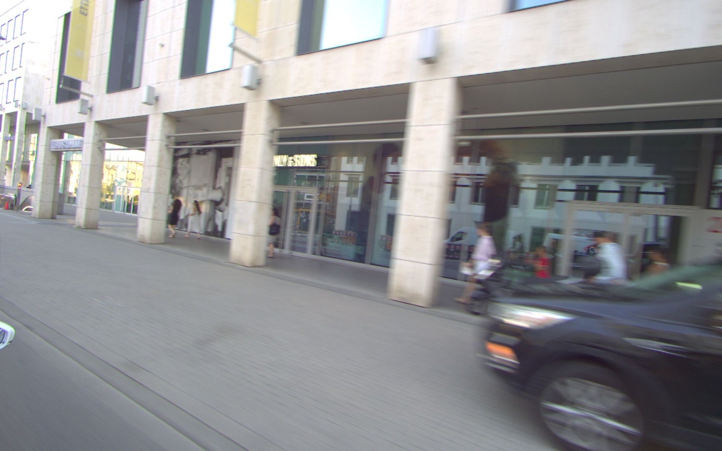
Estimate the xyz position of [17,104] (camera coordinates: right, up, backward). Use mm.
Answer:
(-36507, 13394, -39306)

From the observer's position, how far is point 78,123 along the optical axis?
15.8 meters

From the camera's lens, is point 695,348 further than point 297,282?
No

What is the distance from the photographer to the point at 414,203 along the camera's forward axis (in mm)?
7290

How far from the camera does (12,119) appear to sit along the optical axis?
145ft

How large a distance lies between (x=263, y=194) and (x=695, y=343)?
29.6 ft

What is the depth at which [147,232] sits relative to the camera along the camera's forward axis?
1246 centimetres

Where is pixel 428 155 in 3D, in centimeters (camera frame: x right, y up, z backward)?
(126, 150, -717)

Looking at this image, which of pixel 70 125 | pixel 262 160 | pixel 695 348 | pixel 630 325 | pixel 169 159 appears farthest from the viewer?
pixel 70 125

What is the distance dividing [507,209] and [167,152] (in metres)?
11.6

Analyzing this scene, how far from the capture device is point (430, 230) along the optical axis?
7074 millimetres

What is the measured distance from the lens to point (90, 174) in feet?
49.4

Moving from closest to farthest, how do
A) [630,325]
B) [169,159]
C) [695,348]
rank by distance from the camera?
[695,348]
[630,325]
[169,159]

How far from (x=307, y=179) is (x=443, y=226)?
11075mm

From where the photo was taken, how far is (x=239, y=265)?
992cm

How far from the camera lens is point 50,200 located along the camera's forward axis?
1803 cm

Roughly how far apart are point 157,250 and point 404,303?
27.0 feet

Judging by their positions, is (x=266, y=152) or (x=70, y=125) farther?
(x=70, y=125)

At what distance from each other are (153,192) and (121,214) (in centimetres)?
2554

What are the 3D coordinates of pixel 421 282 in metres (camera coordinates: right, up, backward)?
(1.14, -0.86, -7.13)

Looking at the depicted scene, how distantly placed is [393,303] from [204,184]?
40.5 feet

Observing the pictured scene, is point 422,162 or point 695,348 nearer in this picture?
point 695,348

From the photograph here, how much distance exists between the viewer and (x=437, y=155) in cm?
706
